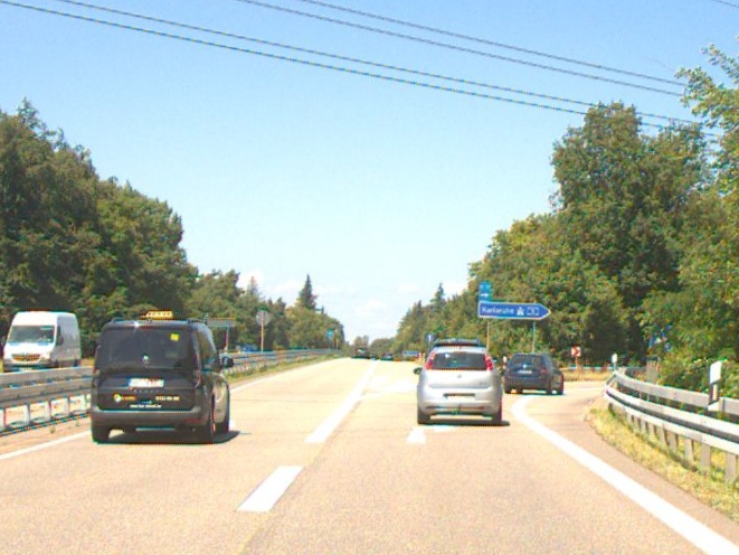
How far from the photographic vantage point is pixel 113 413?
25.7 m

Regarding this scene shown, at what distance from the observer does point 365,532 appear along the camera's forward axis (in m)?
14.7

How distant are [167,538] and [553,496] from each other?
5391 millimetres

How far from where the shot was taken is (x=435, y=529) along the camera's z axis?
1487 centimetres

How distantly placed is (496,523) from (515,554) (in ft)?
7.39

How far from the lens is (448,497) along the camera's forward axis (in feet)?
59.2

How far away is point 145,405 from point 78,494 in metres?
7.25

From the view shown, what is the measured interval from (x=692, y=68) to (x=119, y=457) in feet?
48.5

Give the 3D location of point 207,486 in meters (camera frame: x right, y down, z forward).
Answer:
(-1.73, 2.14, 19.44)

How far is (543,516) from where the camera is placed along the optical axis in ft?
52.8

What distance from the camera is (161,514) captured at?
53.4 ft

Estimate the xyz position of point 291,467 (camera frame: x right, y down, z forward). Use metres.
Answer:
(-0.97, 2.26, 22.53)

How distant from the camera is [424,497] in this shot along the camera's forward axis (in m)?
17.9

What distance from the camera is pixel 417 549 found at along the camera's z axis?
44.1 feet

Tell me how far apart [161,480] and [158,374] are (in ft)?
18.6

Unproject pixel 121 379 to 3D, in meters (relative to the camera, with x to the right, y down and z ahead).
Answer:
(-3.49, 1.38, 25.64)

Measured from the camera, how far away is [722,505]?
57.0ft
